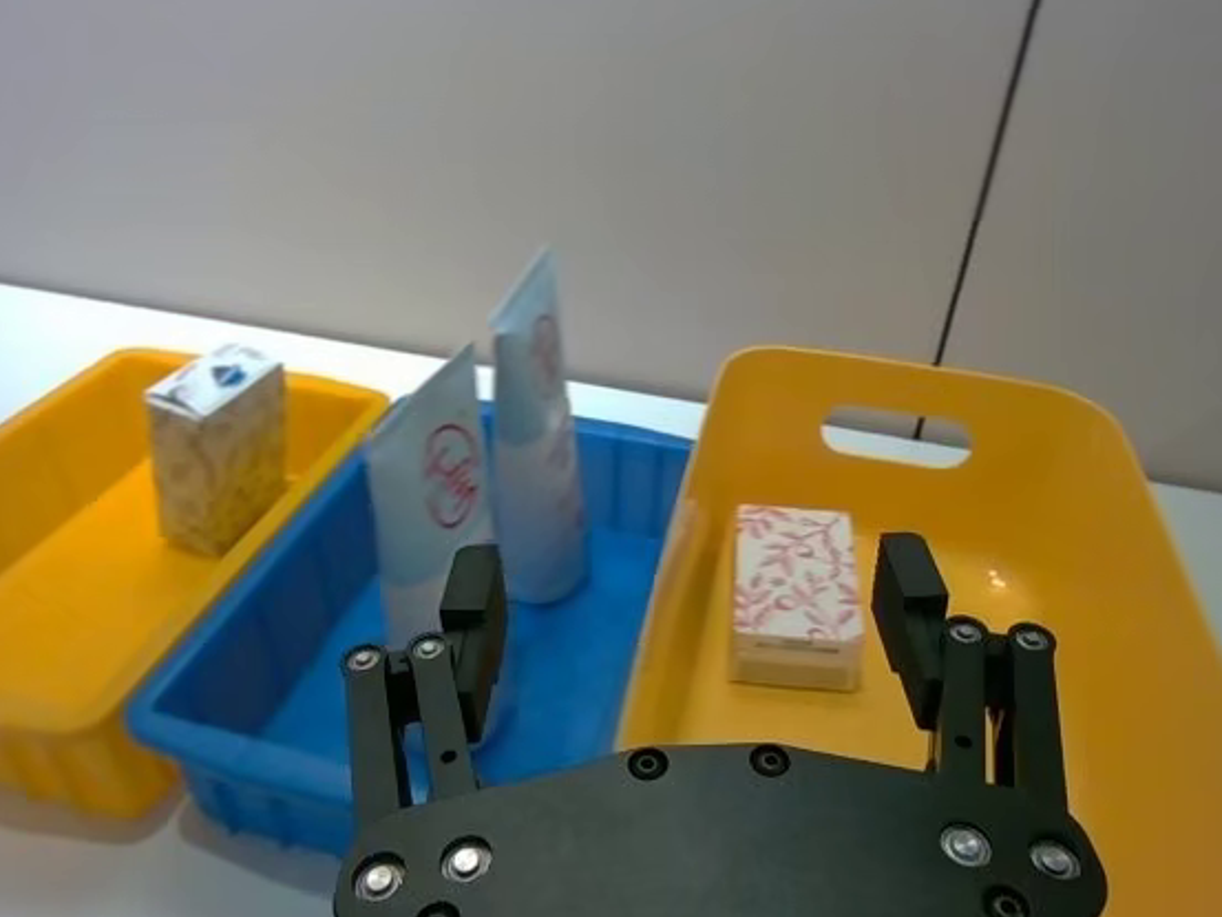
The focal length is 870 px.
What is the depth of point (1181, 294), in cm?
53.9
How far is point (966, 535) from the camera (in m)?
0.509
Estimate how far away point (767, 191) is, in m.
0.555
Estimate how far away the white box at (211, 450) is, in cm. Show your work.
Physical size ≈ 6.7 cm
Endpoints: (153, 457), (283, 442)
Size in the image = √((283 - 153)² + (457 - 442)²) = 131 px
Distance from the camera = focal length · physical size / size in the image = 870 · 6.7 / 131 = 44.5 cm
